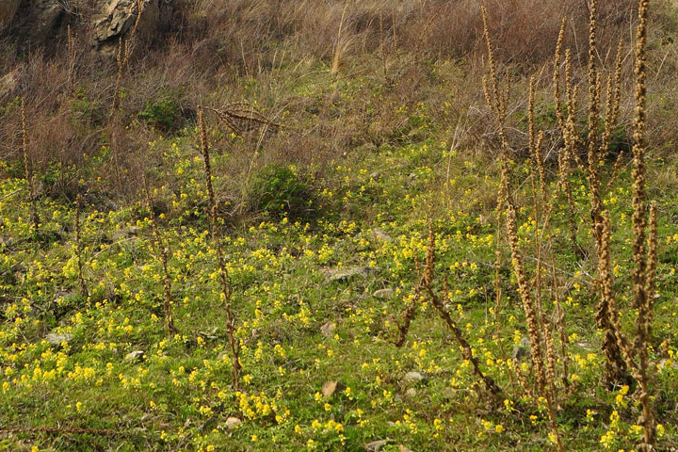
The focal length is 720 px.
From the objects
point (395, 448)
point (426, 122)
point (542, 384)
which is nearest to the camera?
point (542, 384)

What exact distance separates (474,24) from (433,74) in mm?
1494

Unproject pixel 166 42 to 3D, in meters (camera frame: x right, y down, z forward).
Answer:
(-3.37, -3.56, 13.88)

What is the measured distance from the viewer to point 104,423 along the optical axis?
4537 mm

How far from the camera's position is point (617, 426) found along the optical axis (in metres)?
4.64

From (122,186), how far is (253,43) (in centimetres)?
605

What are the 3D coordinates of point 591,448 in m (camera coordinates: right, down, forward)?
(1.46, 1.32, 4.52)

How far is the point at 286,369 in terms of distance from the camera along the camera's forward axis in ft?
17.7

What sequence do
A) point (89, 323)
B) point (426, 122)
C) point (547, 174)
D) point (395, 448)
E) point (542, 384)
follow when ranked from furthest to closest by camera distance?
1. point (426, 122)
2. point (547, 174)
3. point (89, 323)
4. point (395, 448)
5. point (542, 384)

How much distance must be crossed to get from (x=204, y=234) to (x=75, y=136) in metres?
3.40

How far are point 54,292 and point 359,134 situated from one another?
581 centimetres

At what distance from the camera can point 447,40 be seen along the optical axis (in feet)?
45.5

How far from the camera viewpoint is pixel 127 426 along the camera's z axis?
15.0 feet

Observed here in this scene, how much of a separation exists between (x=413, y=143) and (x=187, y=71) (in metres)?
4.43

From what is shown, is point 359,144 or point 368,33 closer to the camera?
point 359,144

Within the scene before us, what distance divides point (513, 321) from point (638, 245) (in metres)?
3.45

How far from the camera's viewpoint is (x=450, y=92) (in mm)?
12063

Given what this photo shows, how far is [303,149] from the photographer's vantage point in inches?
404

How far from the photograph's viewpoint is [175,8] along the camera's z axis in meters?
14.8

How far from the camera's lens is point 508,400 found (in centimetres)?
481

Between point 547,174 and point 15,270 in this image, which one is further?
point 547,174

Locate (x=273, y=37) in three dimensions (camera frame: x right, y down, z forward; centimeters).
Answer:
(-138, -383, 1491)

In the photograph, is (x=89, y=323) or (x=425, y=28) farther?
(x=425, y=28)
